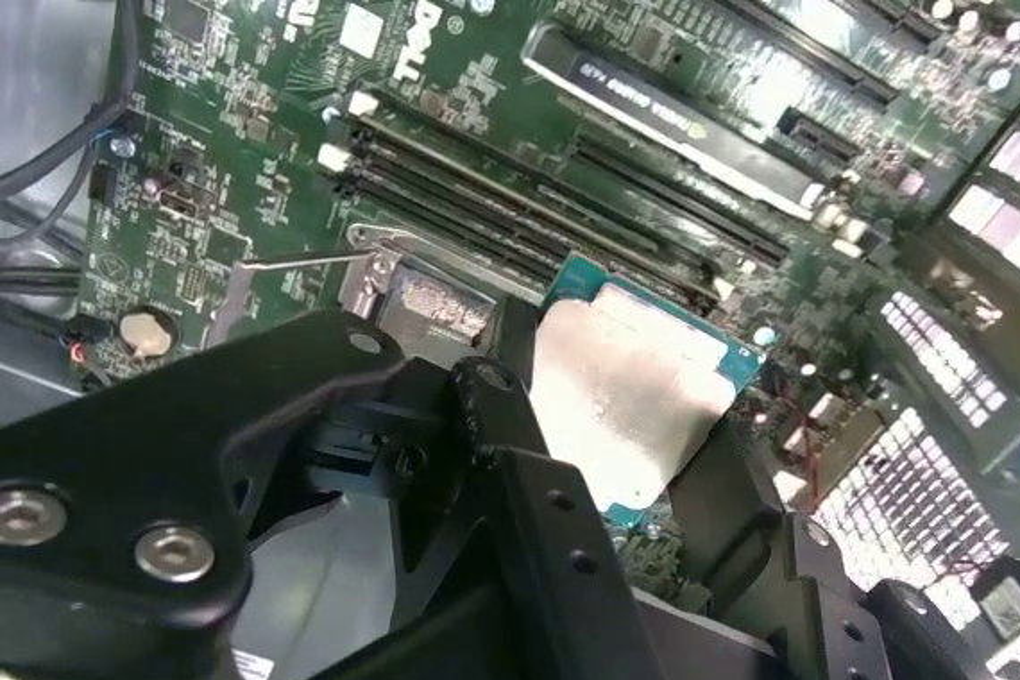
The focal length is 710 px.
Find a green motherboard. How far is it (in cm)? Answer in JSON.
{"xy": [741, 153], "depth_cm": 18.9}
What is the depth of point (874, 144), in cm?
25.2
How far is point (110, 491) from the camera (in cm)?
6.3
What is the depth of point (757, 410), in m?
0.302
